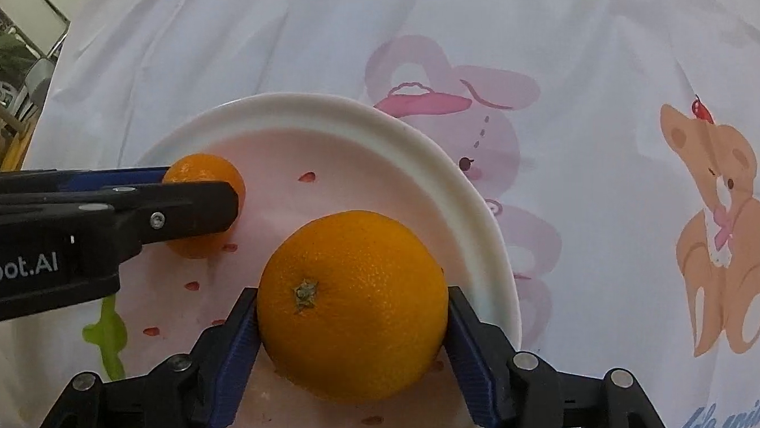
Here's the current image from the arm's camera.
1. is the bigger orange at x=353, y=295 down or up from the white printed cloth at x=591, y=47 in the photo? one word answer
down
2. Which direction, right or left, gets the white printed cloth at x=591, y=47 over to the bigger orange at x=353, y=295?
left
3. Seen from the camera, does the bigger orange at x=353, y=295 appear closer or farther than the white printed cloth at x=591, y=47?
closer
4. Quick check: is the bigger orange at x=353, y=295 less than 3 cm wide? True or false?
false
